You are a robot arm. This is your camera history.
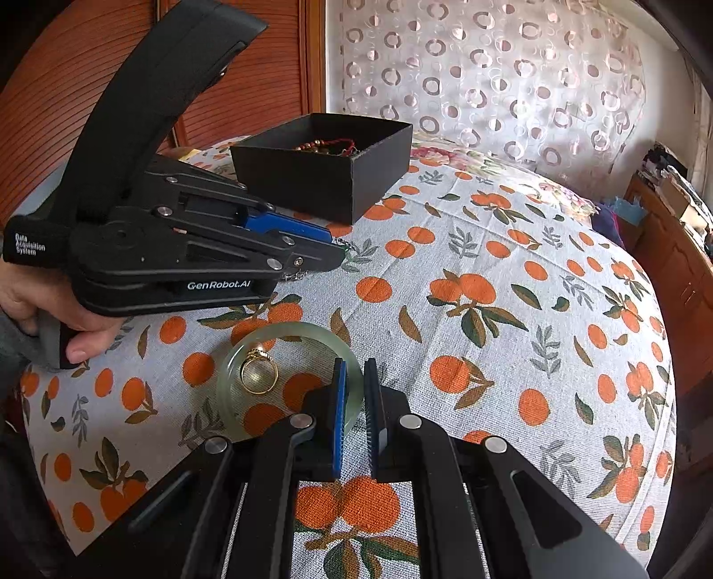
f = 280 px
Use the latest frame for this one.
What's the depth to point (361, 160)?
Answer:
approximately 17.0 centimeters
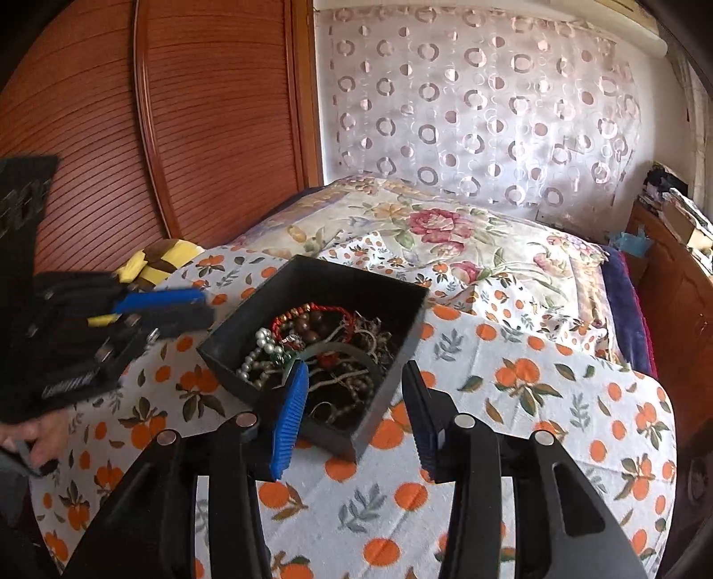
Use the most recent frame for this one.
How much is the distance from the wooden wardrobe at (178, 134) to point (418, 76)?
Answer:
approximately 159.5 centimeters
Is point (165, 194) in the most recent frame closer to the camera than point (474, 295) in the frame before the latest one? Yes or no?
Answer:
no
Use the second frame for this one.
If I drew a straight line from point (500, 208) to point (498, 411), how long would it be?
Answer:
approximately 194.4 centimeters
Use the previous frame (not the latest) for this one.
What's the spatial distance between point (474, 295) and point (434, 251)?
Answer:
approximately 4.5 centimeters
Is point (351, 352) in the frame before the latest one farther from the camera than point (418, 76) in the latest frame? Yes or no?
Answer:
no
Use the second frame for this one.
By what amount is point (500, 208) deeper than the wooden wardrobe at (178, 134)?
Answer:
approximately 108.8 centimeters
